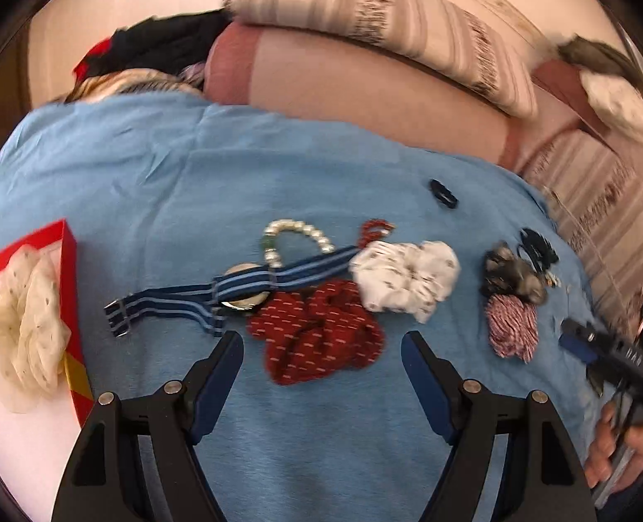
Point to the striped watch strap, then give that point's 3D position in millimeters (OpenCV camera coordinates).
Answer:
(226, 292), at (-66, 22, 167)

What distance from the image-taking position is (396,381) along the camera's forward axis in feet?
0.553

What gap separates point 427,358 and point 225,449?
12.5cm

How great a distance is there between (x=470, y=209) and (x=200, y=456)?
441 mm

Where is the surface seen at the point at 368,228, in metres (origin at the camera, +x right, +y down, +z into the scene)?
(0.048, -0.034, 0.258)

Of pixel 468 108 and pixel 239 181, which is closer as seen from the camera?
pixel 239 181

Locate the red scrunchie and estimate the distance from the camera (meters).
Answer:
[321,338], 0.147 meters

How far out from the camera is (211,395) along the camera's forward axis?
0.231 feet

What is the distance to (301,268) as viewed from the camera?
0.184 meters

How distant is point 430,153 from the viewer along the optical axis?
467 mm

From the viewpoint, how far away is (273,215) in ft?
0.760

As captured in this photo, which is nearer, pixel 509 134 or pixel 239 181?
pixel 239 181

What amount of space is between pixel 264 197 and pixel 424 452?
263 mm

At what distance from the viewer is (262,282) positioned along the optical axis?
6.76 inches

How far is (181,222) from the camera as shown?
0.198 metres

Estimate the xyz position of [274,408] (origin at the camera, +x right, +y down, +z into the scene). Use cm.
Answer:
(-3.0, 9.2, 13.8)

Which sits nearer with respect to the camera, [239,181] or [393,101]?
[239,181]

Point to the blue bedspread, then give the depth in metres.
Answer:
[284, 164], 0.287 metres

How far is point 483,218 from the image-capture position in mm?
349
